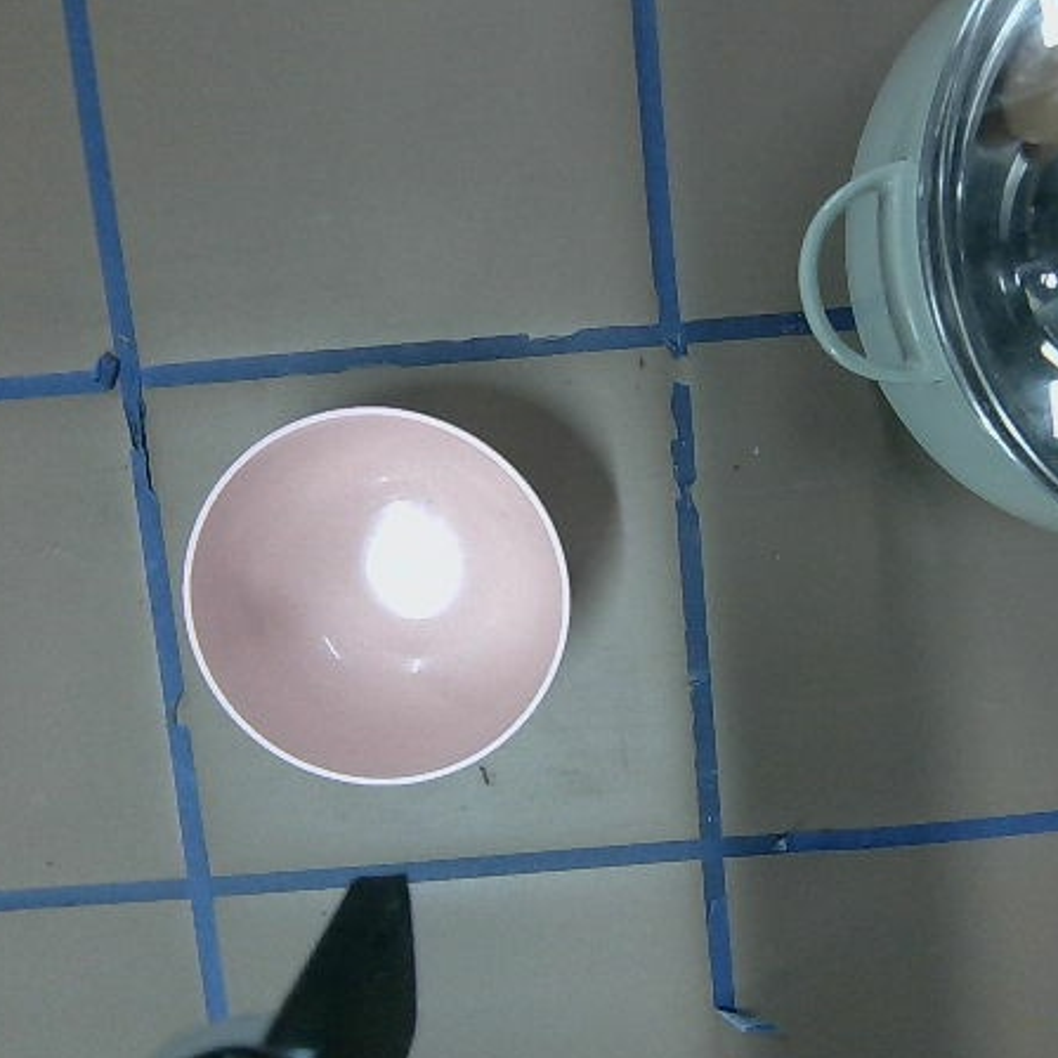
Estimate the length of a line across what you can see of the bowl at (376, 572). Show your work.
Real size: about 14.5 cm
Opposite edges: (376, 407), (376, 782)
Apparent size = 782 - 407 = 375 px
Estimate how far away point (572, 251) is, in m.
0.471
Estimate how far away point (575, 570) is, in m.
0.490
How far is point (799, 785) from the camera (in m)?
0.502
